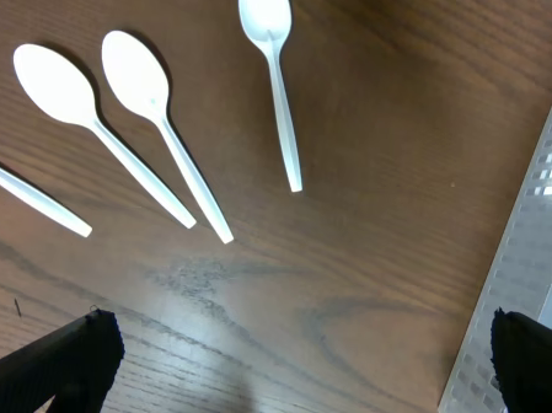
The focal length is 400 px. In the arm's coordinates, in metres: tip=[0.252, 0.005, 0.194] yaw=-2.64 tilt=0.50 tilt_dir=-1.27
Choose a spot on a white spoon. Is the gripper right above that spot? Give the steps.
White spoon: at (133, 69)
Where the gripper would land: (270, 247)
Offset right in the picture ≈ -0.099 m
Offset up in the picture ≈ 0.127 m
Picture right, in the arm's axes = (cos(yaw), sin(yaw)) = (cos(-2.64), sin(-2.64)) = (-0.877, -0.481)
Picture up, in the arm's axes = (-sin(yaw), cos(yaw)) = (0.481, -0.877)
Move = offset right × picture right + offset up × picture up = -0.099 × (-0.877, -0.481) + 0.127 × (0.481, -0.877) = (0.148, -0.064) m
New position = tip + move = (0.252, 0.005) + (0.148, -0.064) = (0.400, -0.059) m
Length of the move = √(0.148² + (-0.064)²) = 0.161 m
Lined up (within 0.02 m)? 0.161 ≥ 0.02, so no
